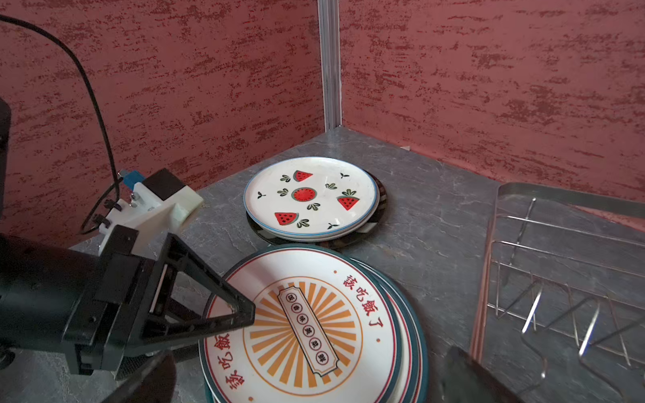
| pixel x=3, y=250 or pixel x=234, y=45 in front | pixel x=3, y=250 |
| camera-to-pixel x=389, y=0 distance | 535 mm |
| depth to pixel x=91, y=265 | 161 mm |
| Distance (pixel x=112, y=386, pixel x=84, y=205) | 346 mm |
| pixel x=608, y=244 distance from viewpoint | 363 mm |
